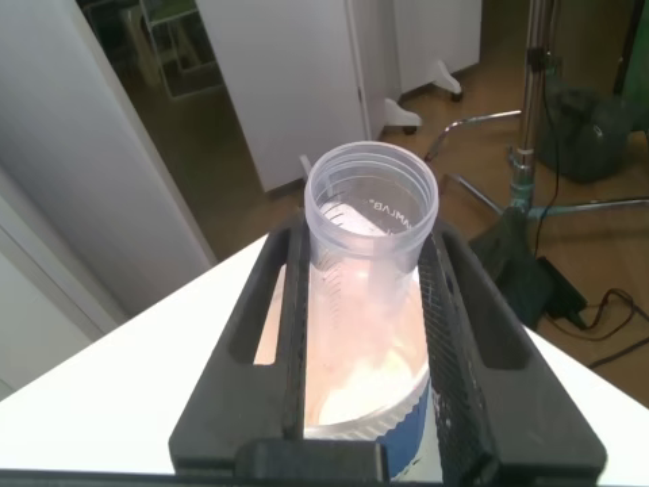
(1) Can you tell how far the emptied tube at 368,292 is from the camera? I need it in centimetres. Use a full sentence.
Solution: The camera is separated from the emptied tube at 368,292 by 12.7 centimetres.
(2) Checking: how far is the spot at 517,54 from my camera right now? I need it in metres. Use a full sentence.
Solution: In camera coordinates, the spot at 517,54 has a depth of 1.944 metres.
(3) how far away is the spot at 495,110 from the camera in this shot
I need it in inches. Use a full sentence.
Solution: The depth of the spot at 495,110 is 65.8 inches.
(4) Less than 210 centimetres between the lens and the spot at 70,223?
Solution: Yes.
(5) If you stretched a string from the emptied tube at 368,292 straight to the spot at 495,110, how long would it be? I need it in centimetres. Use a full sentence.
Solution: The actual distance between the emptied tube at 368,292 and the spot at 495,110 is close to 175.1 centimetres.
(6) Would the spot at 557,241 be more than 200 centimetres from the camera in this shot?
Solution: No.
